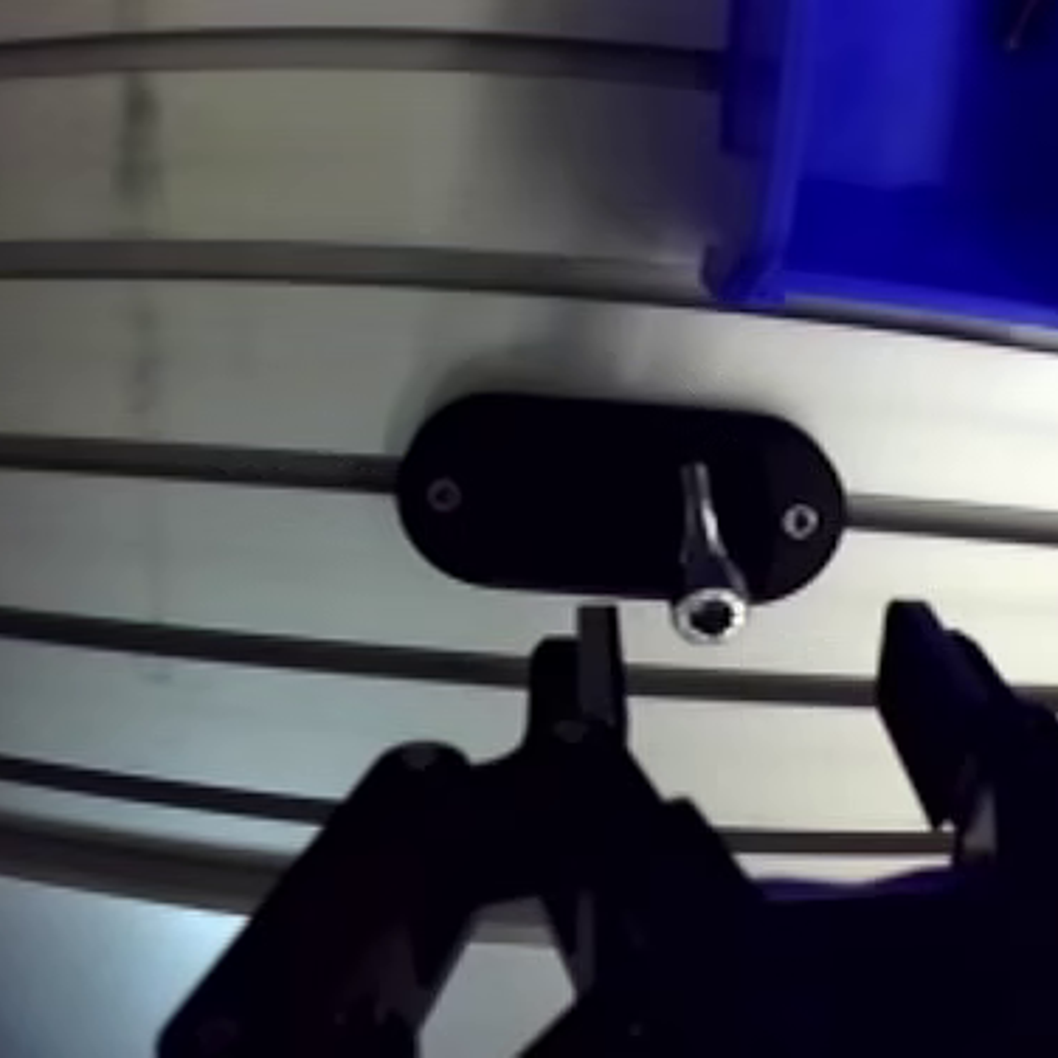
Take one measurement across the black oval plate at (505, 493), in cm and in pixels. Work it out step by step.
Physical size ≈ 10.5 cm
Edges: (397, 483), (846, 516)
Size in pixels = √((846 − 397)² + (516 − 483)²) = 450 px
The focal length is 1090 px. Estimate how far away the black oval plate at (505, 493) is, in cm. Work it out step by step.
Depth = focal length × physical size ÷ size in pixels = 1090 × 10.5 ÷ 450 = 25.4 cm
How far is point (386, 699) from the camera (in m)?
0.28
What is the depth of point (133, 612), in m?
0.27
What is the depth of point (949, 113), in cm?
22.1
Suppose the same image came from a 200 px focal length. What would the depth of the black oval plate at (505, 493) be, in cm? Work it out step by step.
Depth = focal length × physical size ÷ size in pixels = 200 × 10.5 ÷ 450 = 4.7 cm
